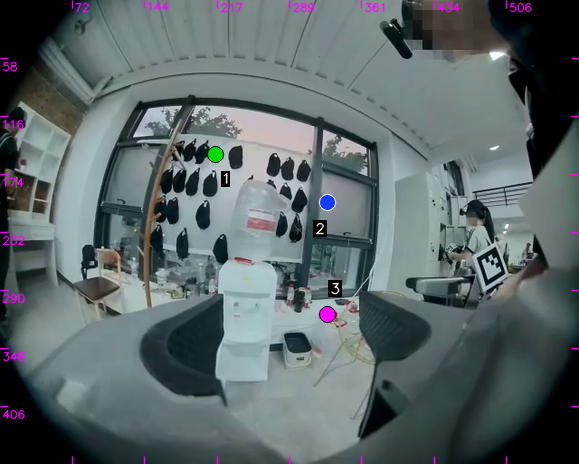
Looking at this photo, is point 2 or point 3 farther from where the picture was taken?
Point 2.
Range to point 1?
Roughly 1.20 m.
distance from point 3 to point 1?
Roughly 1.82 m.
